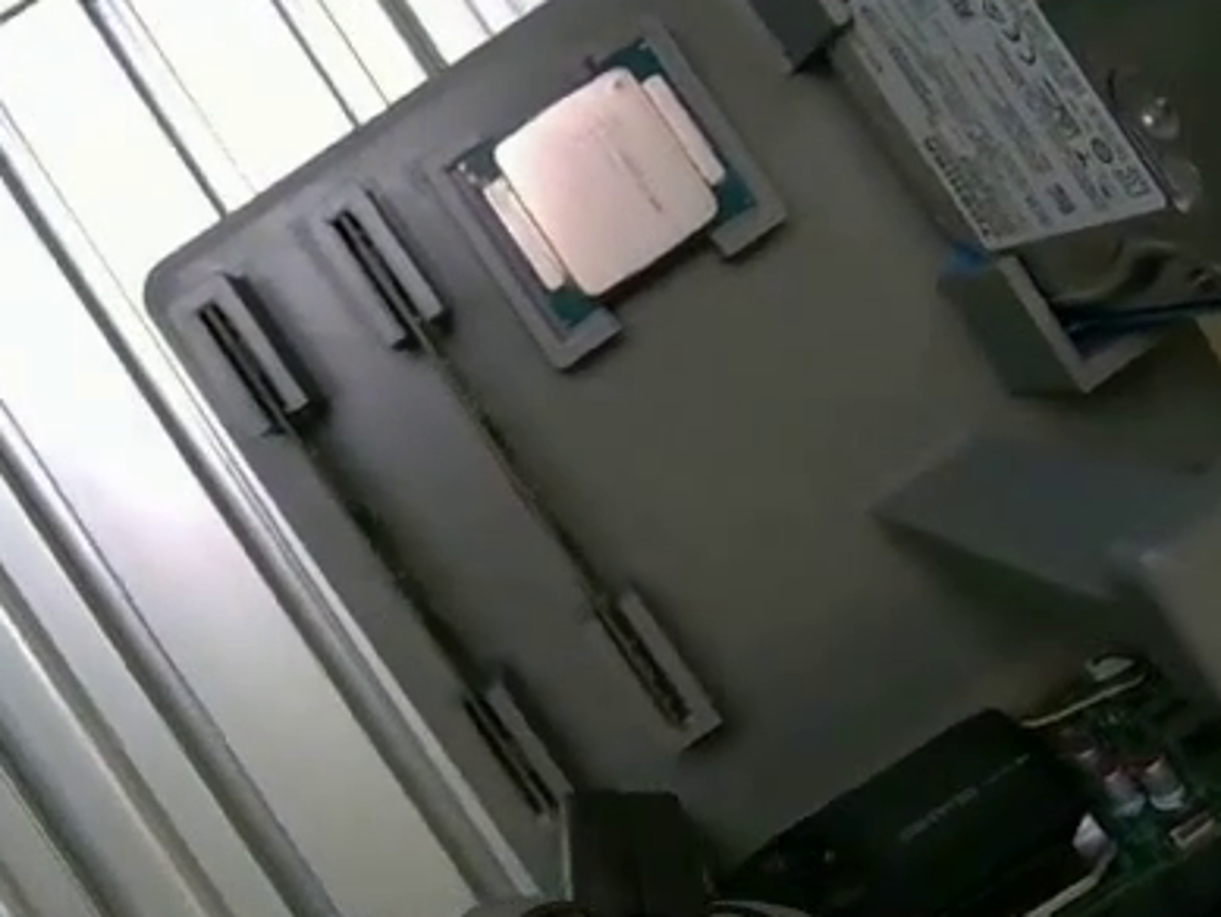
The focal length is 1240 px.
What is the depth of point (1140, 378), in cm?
30.1
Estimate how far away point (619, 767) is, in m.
0.294
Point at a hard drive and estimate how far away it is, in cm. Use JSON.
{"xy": [1125, 67], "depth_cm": 19.0}
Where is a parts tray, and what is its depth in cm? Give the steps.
Location: (779, 478)
Endpoints: (367, 632), (944, 245)
Apparent size = √((944 − 367)² + (632 − 245)²) = 695 px
Physical size ≈ 16.7 cm
Distance = focal length × physical size ÷ apparent size = 1240 × 16.7 ÷ 695 = 29.8 cm
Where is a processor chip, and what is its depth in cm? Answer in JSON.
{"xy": [607, 196], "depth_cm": 28.4}
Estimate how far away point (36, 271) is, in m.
0.302
